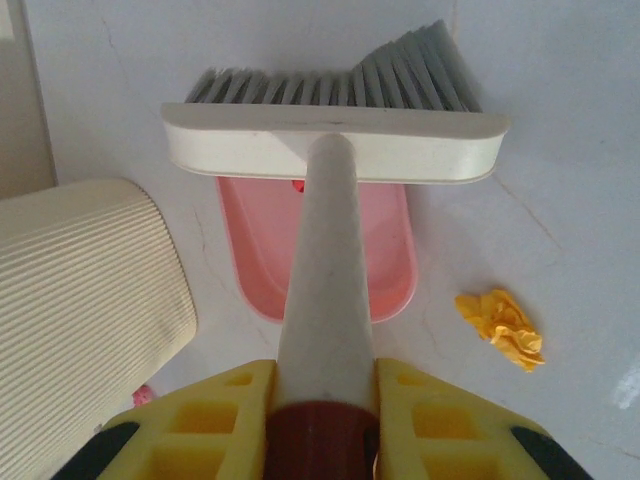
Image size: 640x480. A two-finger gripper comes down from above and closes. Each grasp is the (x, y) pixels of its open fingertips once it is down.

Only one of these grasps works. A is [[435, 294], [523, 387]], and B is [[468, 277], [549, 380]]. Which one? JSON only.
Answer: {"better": "B", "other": "slips"}

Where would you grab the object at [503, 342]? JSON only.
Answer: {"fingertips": [[474, 342], [540, 306]]}

